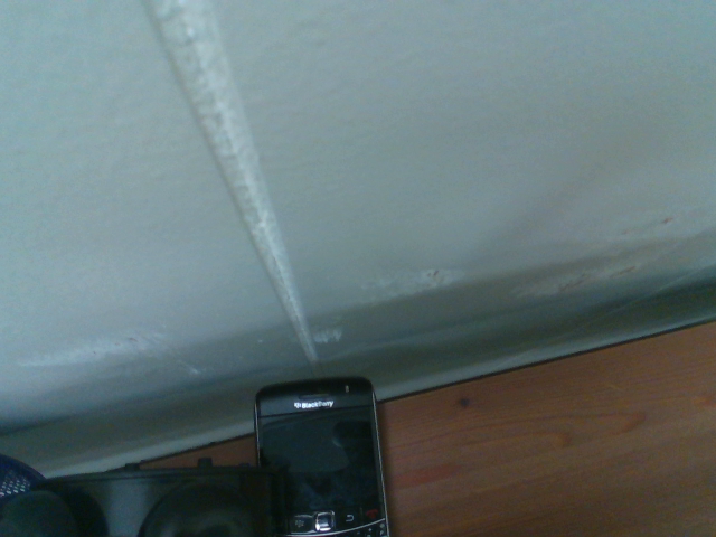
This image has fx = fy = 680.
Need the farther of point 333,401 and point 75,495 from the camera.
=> Between point 75,495 and point 333,401, the one that lies farther from the camera is point 333,401.
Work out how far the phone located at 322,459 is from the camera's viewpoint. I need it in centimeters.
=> The range from the camera to the phone located at 322,459 is 29.7 cm.
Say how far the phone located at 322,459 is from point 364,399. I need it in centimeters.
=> The straight-line distance between the phone located at 322,459 and point 364,399 is 3.1 cm.
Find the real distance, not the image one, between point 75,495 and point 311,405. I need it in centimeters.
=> The vector from point 75,495 to point 311,405 has a length of 10.8 cm.
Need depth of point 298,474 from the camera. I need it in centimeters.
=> In this image, the depth of point 298,474 is roughly 29.5 cm.
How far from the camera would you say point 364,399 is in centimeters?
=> The camera sees point 364,399 at a depth of 30.6 cm.
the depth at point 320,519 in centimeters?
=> Point 320,519 has a depth from the camera of 29.0 cm.
